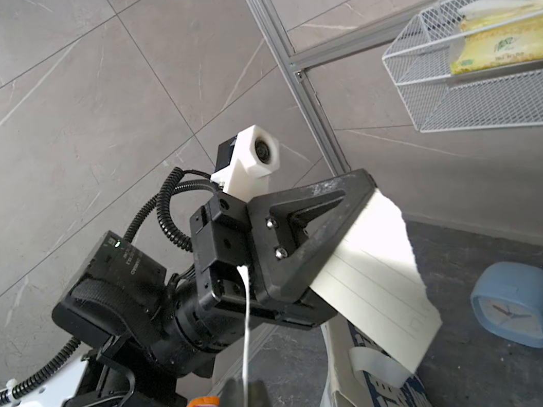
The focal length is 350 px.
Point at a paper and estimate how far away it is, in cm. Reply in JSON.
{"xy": [369, 281], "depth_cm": 17.0}
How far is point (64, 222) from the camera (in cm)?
63.8
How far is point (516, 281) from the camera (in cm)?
47.7
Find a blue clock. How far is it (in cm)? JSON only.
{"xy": [513, 296], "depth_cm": 46.3}
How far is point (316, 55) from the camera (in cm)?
72.3
